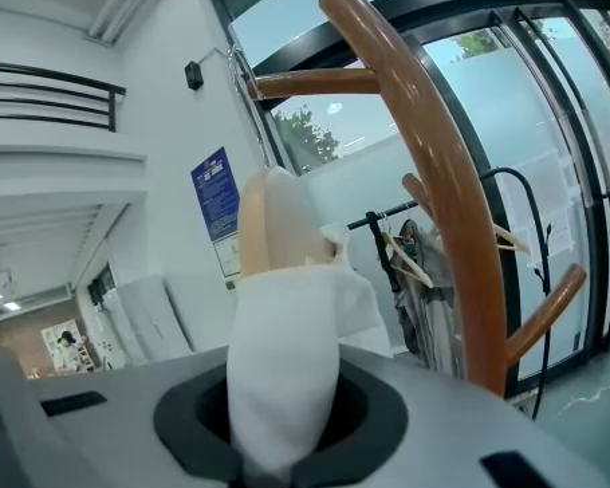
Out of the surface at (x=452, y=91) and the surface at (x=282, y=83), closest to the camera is the surface at (x=282, y=83).
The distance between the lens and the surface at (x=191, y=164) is one thousand fifty-eight millimetres.
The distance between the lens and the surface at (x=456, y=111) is eight hundred one millimetres.
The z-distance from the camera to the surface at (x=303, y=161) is one thousand one hundred ninety-two millimetres.
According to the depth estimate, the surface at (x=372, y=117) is one thousand nineteen millimetres from the camera.
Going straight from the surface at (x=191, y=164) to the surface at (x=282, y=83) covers one thousand two hundred fifteen millimetres.
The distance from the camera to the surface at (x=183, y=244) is one thousand one hundred ninety-seven millimetres.
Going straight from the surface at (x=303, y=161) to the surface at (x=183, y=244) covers nine hundred forty-seven millimetres.
